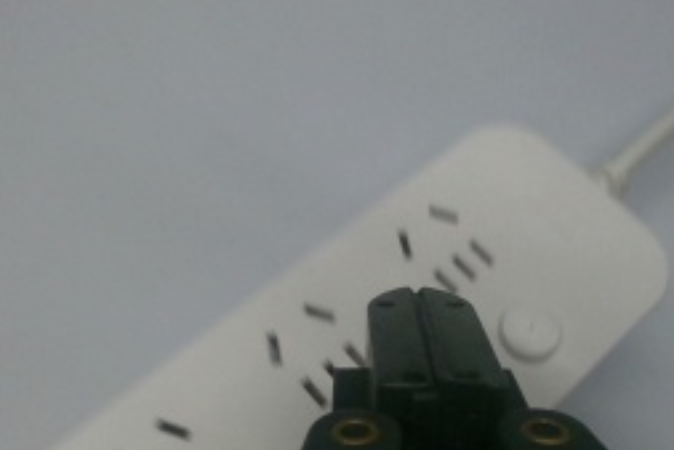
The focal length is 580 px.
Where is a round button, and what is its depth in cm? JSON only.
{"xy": [528, 326], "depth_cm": 13.7}
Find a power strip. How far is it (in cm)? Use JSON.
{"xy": [502, 230], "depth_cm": 14.8}
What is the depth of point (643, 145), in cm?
17.7
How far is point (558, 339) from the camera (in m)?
0.136
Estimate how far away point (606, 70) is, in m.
0.210
